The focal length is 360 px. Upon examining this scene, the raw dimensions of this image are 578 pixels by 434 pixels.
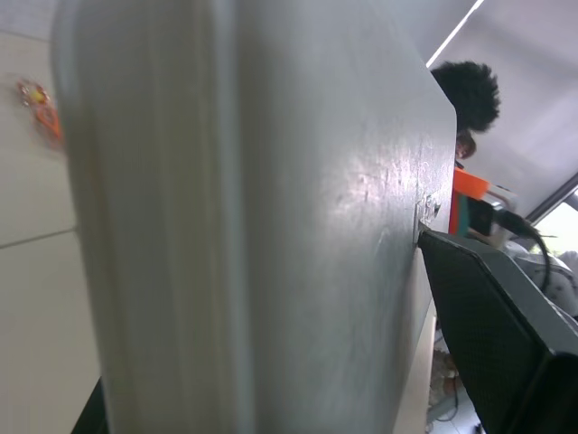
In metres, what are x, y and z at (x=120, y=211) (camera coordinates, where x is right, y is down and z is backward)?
(-0.024, -0.001, -0.050)

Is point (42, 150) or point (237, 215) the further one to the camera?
point (42, 150)

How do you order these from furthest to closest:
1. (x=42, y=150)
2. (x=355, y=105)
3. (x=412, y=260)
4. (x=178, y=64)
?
(x=42, y=150) → (x=412, y=260) → (x=355, y=105) → (x=178, y=64)

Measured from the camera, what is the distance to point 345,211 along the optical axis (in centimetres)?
6.4

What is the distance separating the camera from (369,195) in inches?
2.80

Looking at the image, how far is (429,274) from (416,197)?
2.3 centimetres

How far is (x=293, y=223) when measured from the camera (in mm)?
53

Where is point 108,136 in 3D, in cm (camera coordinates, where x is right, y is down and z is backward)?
(-2.5, -1.1, -4.8)

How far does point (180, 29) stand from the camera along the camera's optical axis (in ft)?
0.147

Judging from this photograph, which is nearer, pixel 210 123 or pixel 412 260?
pixel 210 123

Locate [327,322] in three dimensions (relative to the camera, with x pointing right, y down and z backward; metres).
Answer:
(0.007, 0.018, -0.061)

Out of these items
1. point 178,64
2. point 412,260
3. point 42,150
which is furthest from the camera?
point 42,150

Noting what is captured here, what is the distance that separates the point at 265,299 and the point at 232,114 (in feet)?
0.087

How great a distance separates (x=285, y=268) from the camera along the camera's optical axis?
53 millimetres

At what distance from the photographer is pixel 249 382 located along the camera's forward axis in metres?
0.053

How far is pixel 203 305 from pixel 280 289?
1.1 cm

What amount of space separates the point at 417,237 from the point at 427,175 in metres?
0.022

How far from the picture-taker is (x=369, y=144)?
7.1 cm

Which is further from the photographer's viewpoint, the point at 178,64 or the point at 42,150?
the point at 42,150

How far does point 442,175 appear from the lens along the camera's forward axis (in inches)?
5.59

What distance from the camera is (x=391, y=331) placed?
0.088m

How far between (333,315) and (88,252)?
41 mm
